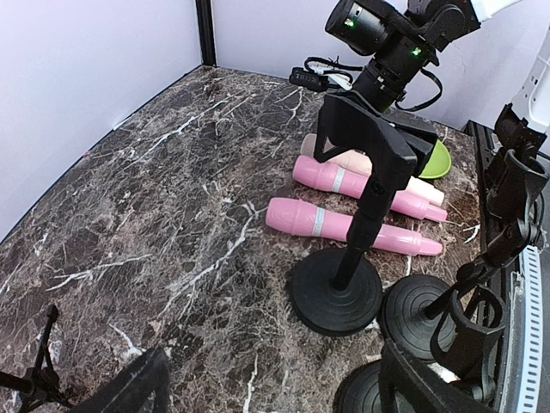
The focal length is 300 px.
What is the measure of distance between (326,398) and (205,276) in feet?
0.647

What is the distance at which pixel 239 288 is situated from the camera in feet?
1.096

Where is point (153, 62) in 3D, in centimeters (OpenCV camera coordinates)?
(-27.3, -34.6, 60.9)

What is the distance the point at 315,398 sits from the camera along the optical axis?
0.253 meters

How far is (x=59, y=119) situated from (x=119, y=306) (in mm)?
377

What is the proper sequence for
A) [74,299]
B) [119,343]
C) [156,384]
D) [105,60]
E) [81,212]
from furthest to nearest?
[105,60] → [81,212] → [74,299] → [119,343] → [156,384]

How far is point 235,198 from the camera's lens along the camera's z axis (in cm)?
42.3

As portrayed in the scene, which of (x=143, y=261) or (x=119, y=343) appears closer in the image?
(x=119, y=343)

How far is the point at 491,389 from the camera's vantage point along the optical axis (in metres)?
0.112

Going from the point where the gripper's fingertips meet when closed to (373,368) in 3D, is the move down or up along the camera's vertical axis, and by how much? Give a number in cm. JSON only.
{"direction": "down", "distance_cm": 10.9}

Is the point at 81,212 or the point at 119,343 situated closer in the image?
the point at 119,343

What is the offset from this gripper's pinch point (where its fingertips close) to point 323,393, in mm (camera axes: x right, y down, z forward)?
(54, 135, 163)

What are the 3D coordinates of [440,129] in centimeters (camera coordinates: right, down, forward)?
(37.0, -16.8, 54.4)

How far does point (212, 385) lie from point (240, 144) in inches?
14.75

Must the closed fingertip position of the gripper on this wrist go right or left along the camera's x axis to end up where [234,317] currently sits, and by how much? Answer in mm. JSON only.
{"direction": "left", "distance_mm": 40}

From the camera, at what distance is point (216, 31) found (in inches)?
28.28

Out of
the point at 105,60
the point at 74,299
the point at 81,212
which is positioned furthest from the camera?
the point at 105,60

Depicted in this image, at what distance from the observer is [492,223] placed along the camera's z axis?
0.385m

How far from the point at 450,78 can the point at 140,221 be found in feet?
2.255

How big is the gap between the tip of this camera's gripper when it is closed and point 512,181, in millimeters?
202

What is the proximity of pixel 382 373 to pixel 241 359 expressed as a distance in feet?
0.749

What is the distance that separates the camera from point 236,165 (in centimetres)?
46.6

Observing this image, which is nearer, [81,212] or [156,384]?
[156,384]

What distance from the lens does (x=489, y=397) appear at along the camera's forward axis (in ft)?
0.362

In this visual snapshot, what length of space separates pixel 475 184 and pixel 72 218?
691 mm

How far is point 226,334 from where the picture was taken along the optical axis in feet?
0.983

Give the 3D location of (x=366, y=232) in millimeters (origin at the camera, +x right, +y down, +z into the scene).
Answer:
(76, 19, 217)
